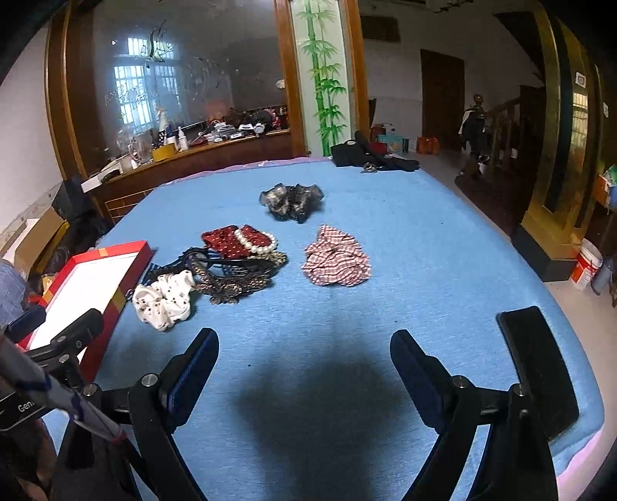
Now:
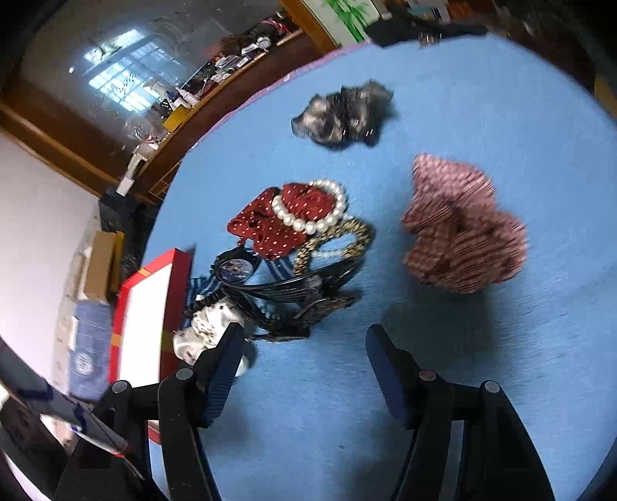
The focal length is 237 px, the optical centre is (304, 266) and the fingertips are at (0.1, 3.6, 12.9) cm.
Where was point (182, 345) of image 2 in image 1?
[140, 292]
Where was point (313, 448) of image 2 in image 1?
[226, 368]
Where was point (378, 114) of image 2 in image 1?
[311, 206]
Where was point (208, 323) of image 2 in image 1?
[167, 284]
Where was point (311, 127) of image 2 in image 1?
[271, 200]
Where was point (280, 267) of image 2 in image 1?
[226, 267]
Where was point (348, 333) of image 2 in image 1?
[262, 302]
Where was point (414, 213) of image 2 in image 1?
[312, 246]
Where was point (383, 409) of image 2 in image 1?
[280, 341]
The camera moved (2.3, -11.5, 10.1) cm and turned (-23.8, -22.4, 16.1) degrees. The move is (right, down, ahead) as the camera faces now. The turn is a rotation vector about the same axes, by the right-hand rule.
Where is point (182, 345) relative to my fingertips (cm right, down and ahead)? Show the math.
In image 1: (140, 292)
Lens distortion: noticeable, but triangulation still works here
Without the rotation = (140, 292) rotated by (23.8, 22.4, -16.1) degrees = (250, 222)
Parallax in y = 222 − 345 = -123 px
Pixels from centre = 222 − 266 = -44 px
Depth = (focal length × move down − pixels from centre × move ahead) ÷ parallax = (237 × (-11.5) − (-44) × 10.1) ÷ (-123) = (-2725.5 − (-444.4)) ÷ (-123) = -2281.1 ÷ (-123) = 18.5 cm
Right of the camera ≈ -10.9 cm
Down from the camera ≈ 7.1 cm
From the fingertips = (right, down, depth) − fingertips = (-10.9, 7.1, 18.5) − (0.1, 3.6, 12.9) = (-11.0, 3.5, 5.6) cm
Between the fingers? no
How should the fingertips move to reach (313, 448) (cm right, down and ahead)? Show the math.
In image 1: (226, 368)
Lens distortion: too large to triangulate
Depth ≈ 12.9 cm
Right of the camera ≈ 0.6 cm
Down from the camera ≈ 12.6 cm
From the fingertips = (right, down, depth) − fingertips = (0.6, 12.6, 12.9) − (0.1, 3.6, 12.9) = (0.5, 9.0, 0.0) cm
Between the fingers? no
